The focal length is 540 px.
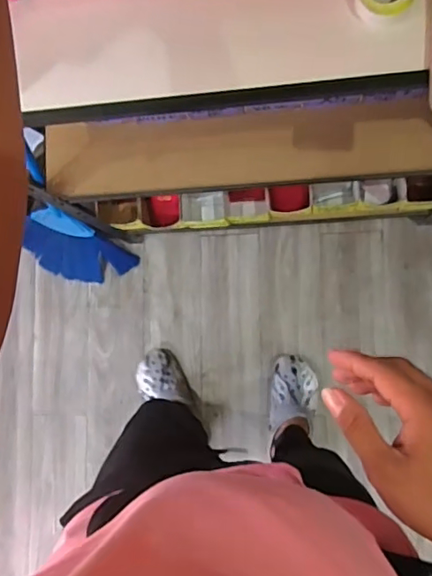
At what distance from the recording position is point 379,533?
521 mm

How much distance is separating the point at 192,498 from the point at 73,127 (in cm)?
73.6

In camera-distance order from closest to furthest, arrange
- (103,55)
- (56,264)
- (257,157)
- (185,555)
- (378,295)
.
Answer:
(185,555) < (103,55) < (257,157) < (378,295) < (56,264)

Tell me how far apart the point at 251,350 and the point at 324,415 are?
233mm

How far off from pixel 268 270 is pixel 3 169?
42.13 inches

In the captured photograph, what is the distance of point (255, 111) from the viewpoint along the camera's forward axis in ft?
2.85

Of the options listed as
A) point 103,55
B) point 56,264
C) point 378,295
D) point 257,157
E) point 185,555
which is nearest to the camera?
point 185,555

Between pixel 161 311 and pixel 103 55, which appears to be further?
pixel 161 311

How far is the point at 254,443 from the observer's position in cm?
128.7

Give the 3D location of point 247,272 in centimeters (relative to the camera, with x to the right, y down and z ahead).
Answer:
(8.0, -3.9, 134.5)

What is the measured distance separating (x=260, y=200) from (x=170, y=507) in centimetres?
90.6

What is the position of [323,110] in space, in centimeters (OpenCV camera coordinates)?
(17.0, -28.0, 84.7)

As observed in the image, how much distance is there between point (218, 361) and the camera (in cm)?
134.4

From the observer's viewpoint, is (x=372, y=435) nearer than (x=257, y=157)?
Yes

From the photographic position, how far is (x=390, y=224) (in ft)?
4.18

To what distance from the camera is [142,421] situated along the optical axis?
852mm

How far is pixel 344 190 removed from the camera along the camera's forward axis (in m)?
1.15

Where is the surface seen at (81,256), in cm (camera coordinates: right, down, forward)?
(-34.9, -8.2, 140.1)

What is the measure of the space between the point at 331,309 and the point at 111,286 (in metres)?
0.57

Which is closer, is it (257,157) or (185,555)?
(185,555)

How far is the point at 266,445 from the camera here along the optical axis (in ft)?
4.17

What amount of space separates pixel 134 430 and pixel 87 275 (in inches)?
27.71

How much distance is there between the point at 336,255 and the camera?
4.299ft
